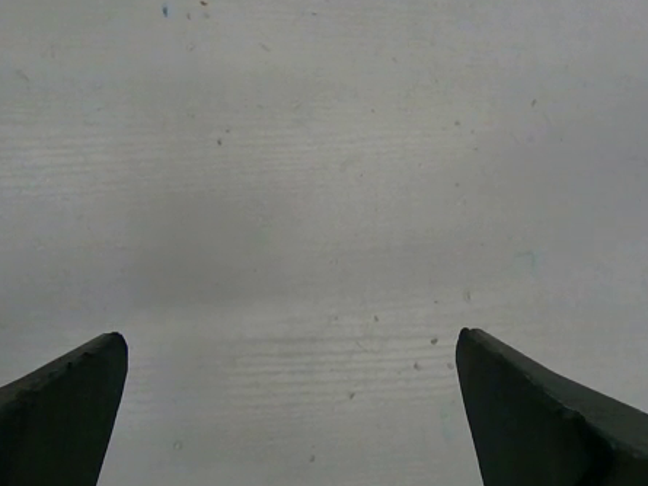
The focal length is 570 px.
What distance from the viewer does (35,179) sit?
24.7 centimetres

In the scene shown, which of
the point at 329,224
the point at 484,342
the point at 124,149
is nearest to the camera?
the point at 484,342

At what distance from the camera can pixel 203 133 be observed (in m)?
0.260

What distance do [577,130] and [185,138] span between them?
200 millimetres

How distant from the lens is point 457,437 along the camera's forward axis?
293 millimetres

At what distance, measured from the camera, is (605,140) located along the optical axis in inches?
11.83

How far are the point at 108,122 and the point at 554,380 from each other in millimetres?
216

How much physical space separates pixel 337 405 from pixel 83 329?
0.407ft

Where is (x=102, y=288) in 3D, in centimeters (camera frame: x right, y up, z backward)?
(-10.0, -2.1, -25.4)

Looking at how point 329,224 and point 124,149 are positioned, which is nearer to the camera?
point 124,149

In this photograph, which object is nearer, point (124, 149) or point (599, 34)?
point (124, 149)

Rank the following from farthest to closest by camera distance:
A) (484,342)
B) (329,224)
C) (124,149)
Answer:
(329,224) → (124,149) → (484,342)

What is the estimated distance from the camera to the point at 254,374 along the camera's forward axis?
10.63 inches

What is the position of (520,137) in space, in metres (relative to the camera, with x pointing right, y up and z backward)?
(0.101, 0.054, -0.291)

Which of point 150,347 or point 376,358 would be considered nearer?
point 150,347

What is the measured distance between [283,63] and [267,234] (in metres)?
0.081

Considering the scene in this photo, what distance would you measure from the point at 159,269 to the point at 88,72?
0.305 ft

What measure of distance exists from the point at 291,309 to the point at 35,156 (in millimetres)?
133

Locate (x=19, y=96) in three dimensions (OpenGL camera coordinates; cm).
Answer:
(-13.2, 6.3, -24.4)

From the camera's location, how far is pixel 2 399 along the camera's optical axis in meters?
0.097

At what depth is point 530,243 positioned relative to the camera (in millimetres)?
295

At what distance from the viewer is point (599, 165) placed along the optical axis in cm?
30.1

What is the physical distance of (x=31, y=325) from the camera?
0.249 meters
